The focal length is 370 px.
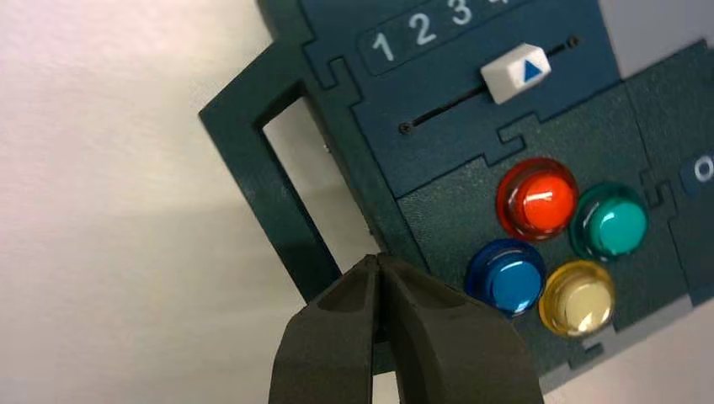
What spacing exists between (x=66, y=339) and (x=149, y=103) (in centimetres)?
15.0

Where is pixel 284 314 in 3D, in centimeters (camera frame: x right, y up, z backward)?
(-4.6, -7.1, -23.3)

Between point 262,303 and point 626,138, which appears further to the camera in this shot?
point 262,303

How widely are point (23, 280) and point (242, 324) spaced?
0.12 meters

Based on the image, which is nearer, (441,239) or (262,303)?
(441,239)

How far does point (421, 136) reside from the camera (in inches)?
5.26

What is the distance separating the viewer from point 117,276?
8.44 inches

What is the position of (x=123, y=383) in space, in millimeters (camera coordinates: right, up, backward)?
(-146, -113, -227)

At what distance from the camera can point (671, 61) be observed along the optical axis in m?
0.14

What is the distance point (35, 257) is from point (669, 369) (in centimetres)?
44.4

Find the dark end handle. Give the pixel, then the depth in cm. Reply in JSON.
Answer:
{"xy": [253, 168], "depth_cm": 12.7}

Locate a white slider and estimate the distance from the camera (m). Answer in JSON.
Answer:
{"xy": [517, 72], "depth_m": 0.123}

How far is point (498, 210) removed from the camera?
14.1 cm

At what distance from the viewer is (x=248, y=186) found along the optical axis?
5.05 inches

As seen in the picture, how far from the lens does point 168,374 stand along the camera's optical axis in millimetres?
229

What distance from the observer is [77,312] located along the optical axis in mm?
214

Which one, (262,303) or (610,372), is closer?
(262,303)

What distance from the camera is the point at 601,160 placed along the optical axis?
0.470ft

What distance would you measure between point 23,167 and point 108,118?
0.05 m
